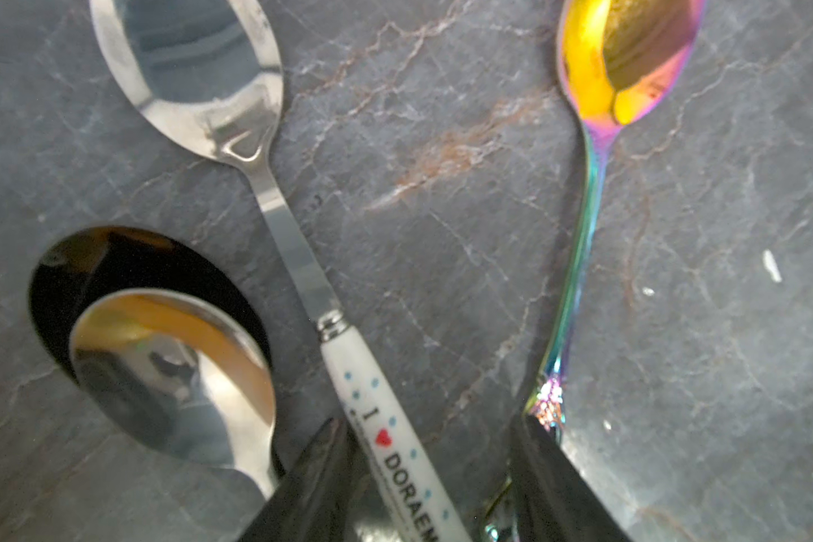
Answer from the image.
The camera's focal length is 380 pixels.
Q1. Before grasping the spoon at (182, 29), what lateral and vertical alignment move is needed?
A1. 0.061 metres left; 0.085 metres up.

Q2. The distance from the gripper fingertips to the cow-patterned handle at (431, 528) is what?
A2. About 0.019 metres.

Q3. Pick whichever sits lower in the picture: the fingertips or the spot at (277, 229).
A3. The fingertips.

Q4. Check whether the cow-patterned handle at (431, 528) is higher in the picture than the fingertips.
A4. No.

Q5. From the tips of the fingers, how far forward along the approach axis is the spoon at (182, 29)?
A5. About 0.041 metres.

